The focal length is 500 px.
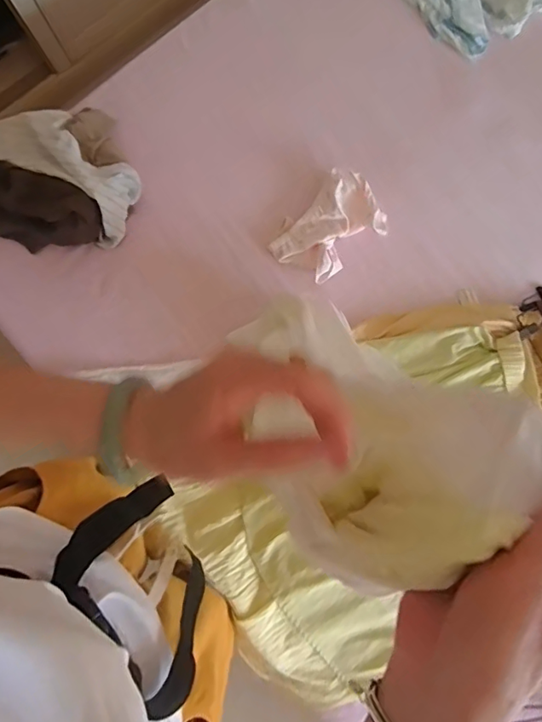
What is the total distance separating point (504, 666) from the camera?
22.2 cm

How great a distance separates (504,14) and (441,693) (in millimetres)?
1189

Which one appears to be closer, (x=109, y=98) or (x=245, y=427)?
(x=245, y=427)

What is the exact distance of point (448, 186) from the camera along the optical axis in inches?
35.70

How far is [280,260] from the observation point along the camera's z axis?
89.1 cm

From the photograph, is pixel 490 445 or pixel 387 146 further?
pixel 387 146

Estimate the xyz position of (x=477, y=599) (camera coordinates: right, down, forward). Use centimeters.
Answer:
(9.2, 10.4, 23.8)

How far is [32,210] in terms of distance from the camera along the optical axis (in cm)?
83.0

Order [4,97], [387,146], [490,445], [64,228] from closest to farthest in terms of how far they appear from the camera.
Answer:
[490,445]
[64,228]
[387,146]
[4,97]

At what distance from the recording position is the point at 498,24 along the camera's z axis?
0.944m

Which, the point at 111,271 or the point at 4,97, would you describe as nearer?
the point at 111,271

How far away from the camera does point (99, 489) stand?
23.86 inches

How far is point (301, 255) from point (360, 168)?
0.207 metres

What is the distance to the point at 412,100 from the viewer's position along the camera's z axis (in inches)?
36.22

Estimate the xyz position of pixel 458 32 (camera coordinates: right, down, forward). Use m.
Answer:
(0.388, -0.681, 0.945)

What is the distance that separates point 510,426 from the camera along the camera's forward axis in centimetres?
25.0

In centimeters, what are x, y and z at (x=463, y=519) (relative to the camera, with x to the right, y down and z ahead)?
(8.8, 7.1, 23.9)

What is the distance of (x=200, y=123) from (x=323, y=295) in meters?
0.423

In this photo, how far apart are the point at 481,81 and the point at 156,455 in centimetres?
102.6

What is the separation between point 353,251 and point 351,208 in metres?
0.080

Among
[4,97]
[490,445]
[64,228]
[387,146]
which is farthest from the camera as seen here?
[4,97]

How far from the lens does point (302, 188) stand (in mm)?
896

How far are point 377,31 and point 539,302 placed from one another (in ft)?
2.074
